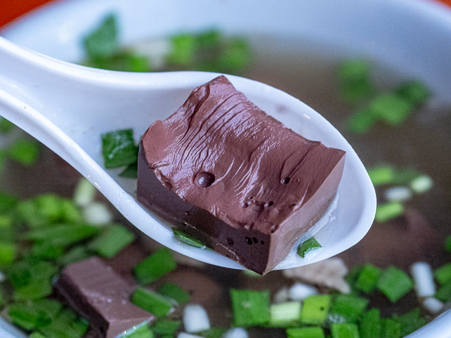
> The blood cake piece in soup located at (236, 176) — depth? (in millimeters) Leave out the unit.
212
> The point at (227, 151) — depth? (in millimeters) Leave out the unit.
215
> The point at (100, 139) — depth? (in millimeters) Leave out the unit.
238
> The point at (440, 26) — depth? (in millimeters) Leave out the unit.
272
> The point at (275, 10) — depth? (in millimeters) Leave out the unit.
306
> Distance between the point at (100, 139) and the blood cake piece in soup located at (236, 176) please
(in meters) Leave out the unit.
0.043
